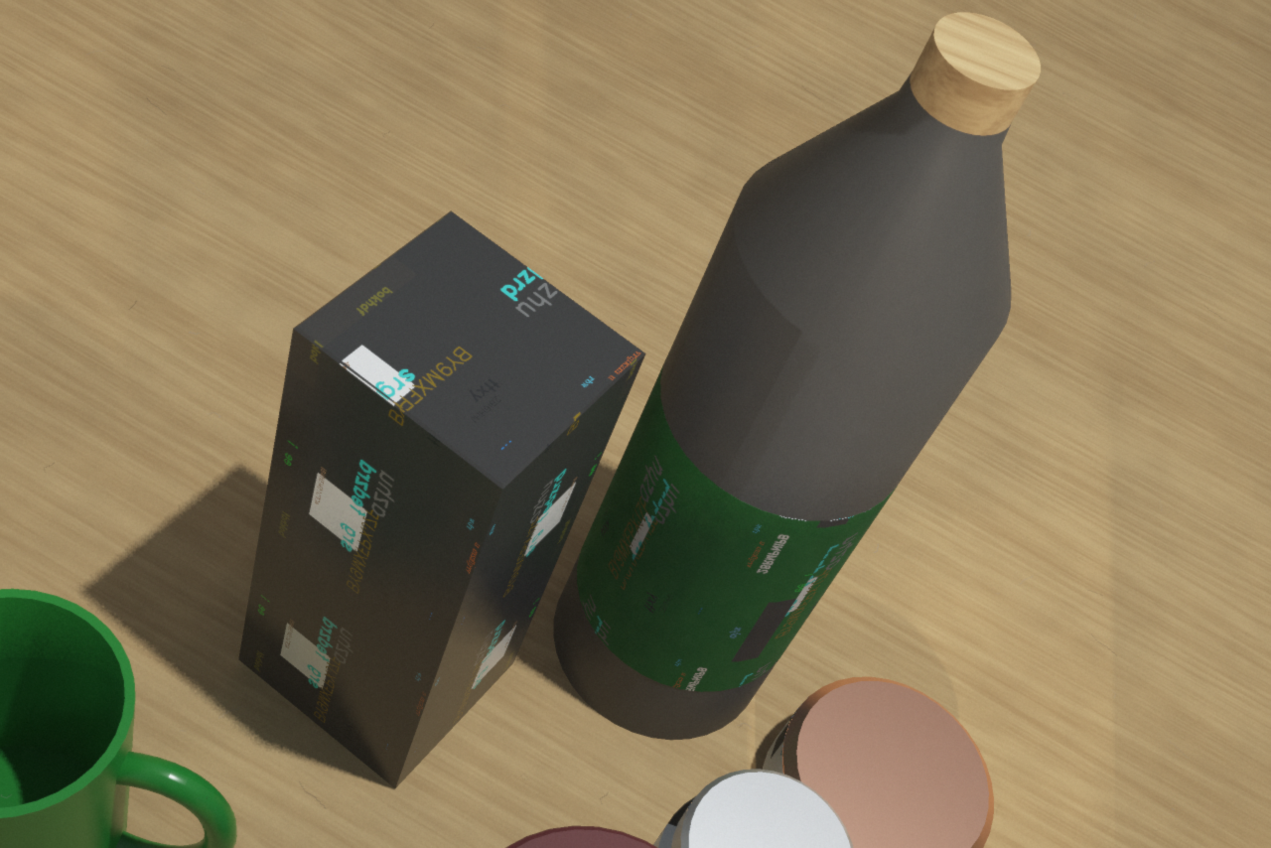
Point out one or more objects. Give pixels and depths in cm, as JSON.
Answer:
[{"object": "bottle", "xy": [799, 389], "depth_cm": 47.1}]

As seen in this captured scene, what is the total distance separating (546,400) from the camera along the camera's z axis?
46.7cm

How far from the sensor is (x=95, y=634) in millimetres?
488

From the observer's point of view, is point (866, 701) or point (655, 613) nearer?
point (655, 613)

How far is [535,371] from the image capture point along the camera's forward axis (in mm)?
472

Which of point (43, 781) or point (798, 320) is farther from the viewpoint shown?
point (43, 781)

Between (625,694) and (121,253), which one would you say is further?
(121,253)

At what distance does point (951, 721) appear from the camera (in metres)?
0.632

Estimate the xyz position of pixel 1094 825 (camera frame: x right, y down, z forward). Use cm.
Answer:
(18.7, 16.4, 66.3)

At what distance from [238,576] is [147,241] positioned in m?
0.175

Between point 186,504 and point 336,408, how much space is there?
196 millimetres

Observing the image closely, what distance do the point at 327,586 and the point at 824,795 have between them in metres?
0.200

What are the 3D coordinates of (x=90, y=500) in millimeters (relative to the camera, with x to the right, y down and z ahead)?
(-211, 30, 629)

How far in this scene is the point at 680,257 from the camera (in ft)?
2.618

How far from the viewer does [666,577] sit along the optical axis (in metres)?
0.558

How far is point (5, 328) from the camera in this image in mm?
667

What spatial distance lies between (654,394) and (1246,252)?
521 mm

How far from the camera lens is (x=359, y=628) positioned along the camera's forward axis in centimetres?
53.7
